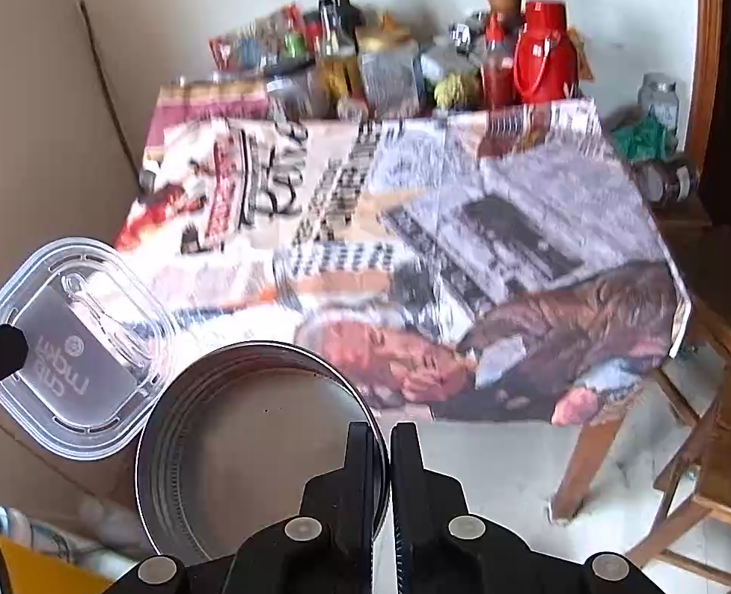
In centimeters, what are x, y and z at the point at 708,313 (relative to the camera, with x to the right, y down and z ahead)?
(61.1, 2.0, 65.4)

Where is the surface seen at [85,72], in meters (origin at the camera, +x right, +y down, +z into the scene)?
(-0.759, -0.623, 0.976)

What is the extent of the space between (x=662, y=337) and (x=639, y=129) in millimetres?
647

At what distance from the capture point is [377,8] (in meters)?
0.874

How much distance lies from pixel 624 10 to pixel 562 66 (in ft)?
1.405

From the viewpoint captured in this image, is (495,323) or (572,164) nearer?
(495,323)

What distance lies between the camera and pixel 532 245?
45.3 cm

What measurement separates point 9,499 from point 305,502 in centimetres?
102.8

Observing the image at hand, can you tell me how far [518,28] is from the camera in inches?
24.85

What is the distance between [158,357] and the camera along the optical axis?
0.150m

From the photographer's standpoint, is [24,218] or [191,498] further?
[24,218]

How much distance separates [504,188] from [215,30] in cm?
84.9

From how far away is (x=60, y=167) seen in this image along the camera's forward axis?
36.98 inches

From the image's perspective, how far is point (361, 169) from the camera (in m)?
0.639

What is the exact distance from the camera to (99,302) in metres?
0.146

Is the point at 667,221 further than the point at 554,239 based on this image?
Yes

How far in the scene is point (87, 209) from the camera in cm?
104.3
